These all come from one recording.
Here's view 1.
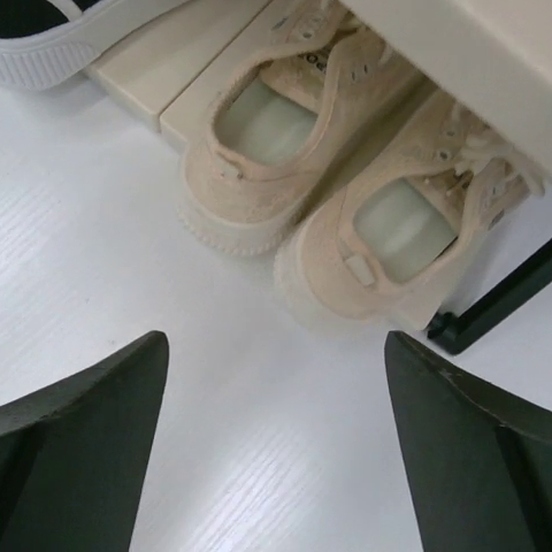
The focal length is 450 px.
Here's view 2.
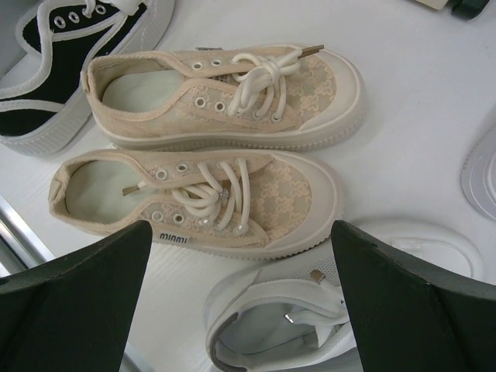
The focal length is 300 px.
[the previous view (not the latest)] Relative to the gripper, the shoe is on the left.
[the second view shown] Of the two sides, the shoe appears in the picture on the left.
